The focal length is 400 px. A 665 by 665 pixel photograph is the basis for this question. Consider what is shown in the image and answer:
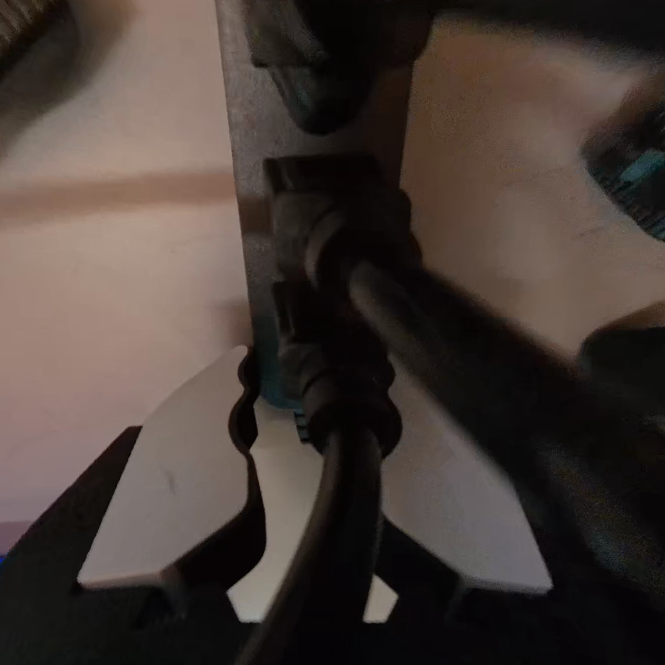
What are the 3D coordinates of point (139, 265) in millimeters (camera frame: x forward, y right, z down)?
(128, -62, -20)

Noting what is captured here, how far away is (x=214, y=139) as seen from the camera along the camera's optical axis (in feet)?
0.385

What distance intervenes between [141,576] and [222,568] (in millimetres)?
13

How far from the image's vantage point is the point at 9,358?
133 mm

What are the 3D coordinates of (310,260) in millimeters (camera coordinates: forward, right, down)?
(73, -4, -12)

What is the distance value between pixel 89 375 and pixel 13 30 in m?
0.098

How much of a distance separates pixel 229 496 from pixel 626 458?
0.198ft

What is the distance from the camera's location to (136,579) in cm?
5.5

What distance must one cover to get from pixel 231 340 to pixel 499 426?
115 millimetres

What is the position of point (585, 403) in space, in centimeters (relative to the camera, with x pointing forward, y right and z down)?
(4.2, 2.6, 0.8)

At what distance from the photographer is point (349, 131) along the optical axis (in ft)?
0.314

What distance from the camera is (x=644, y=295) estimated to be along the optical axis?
157 millimetres

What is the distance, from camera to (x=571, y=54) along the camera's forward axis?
12.2 centimetres

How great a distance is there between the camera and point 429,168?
0.129 metres

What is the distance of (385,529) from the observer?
0.066m

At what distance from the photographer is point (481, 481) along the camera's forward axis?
0.076 m

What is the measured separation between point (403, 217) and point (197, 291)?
8.0cm

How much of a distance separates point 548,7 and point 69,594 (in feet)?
0.289
